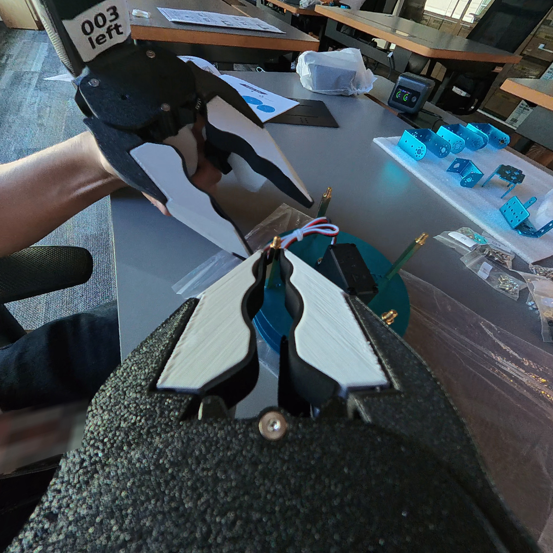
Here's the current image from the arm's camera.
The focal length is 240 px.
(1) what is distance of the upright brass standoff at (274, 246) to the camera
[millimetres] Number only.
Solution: 139
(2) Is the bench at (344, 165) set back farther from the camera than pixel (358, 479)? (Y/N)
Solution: Y.
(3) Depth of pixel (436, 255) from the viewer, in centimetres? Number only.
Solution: 27.2
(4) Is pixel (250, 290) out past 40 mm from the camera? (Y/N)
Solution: Y.
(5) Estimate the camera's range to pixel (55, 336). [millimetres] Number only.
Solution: 306
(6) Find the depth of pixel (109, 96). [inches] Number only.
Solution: 5.7
